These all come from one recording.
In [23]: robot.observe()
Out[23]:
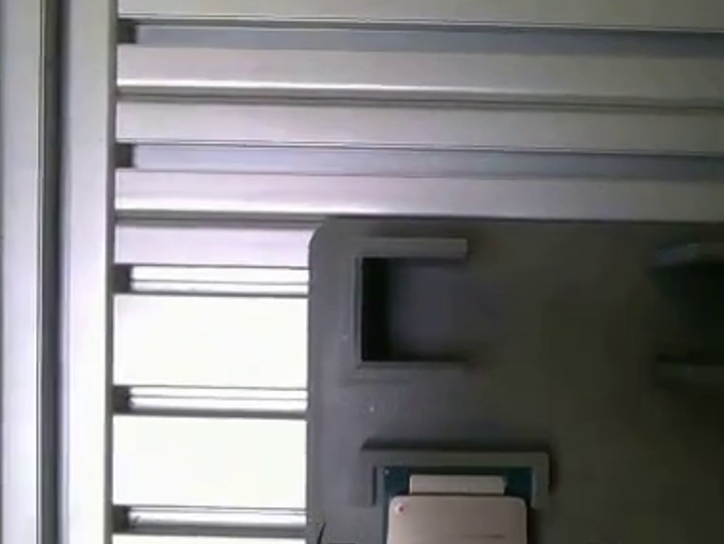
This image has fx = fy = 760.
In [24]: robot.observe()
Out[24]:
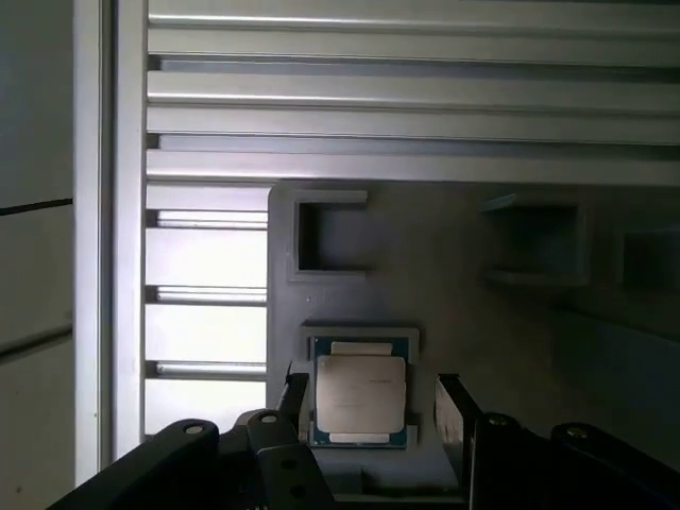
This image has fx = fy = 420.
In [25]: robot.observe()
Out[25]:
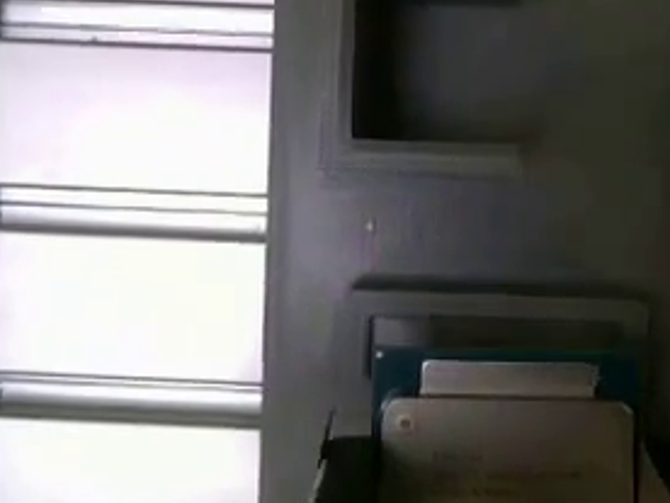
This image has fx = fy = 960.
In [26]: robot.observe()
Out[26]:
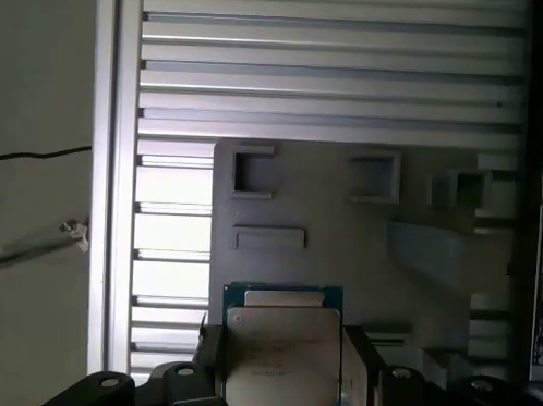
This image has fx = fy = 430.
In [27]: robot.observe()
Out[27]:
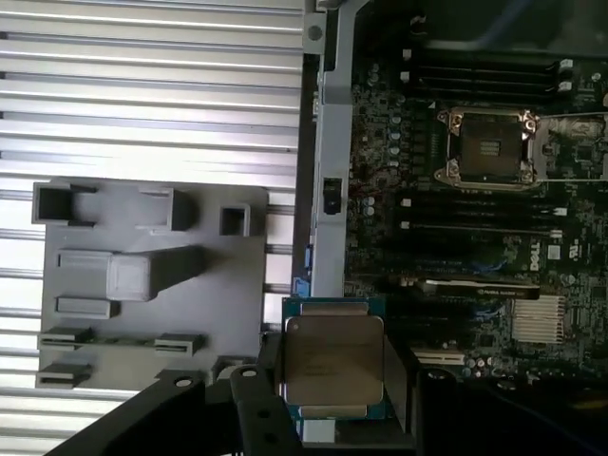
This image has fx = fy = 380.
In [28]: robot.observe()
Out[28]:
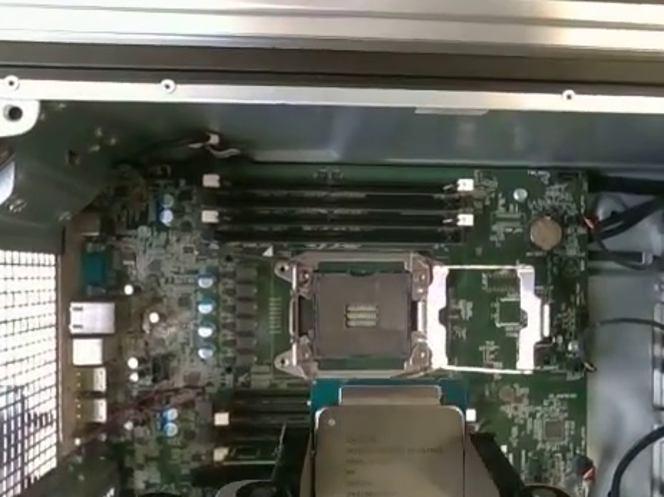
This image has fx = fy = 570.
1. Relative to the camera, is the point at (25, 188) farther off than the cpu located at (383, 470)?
Yes
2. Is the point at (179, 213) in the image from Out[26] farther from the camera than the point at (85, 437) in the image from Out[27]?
Yes
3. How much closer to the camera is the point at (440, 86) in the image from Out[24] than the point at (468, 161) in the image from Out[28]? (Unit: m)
0.118
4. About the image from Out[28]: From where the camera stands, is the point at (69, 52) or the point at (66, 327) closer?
point at (69, 52)
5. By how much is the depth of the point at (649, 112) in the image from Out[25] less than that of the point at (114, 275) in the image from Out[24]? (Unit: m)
0.032
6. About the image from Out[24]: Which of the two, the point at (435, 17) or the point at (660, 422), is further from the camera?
point at (435, 17)
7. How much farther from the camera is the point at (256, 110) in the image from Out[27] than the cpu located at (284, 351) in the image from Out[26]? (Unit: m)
0.219
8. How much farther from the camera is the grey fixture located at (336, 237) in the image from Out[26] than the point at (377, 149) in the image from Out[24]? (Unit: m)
0.142
